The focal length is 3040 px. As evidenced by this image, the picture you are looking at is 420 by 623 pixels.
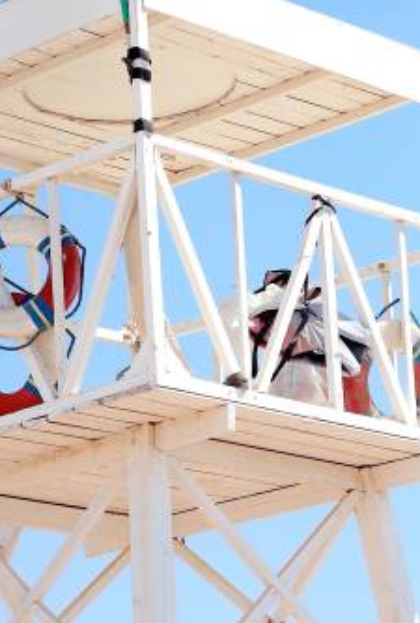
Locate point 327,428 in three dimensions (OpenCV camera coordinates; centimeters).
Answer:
(83, 83, 2158)

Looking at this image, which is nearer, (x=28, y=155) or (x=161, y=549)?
(x=161, y=549)

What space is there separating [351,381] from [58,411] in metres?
2.83

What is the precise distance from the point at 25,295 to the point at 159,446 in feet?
4.78

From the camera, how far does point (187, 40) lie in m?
22.1

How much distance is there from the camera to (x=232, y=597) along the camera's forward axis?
22.9m

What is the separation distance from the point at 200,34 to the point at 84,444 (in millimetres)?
3099

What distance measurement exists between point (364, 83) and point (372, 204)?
106 centimetres

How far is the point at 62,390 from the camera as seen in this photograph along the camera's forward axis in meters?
20.7

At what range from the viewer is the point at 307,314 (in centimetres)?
2225

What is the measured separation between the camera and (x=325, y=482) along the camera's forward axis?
75.3ft

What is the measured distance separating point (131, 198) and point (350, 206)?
7.34ft

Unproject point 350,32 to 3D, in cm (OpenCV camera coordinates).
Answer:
(104, -207, 2250)

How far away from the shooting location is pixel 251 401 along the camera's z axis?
68.1 ft

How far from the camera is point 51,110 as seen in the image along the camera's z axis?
77.7 ft

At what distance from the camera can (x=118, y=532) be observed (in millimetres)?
24468

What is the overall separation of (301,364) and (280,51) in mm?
2263

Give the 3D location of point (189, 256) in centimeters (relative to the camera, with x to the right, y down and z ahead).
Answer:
(-14, -37, 2055)

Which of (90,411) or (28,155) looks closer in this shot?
(90,411)

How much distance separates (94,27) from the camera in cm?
2139
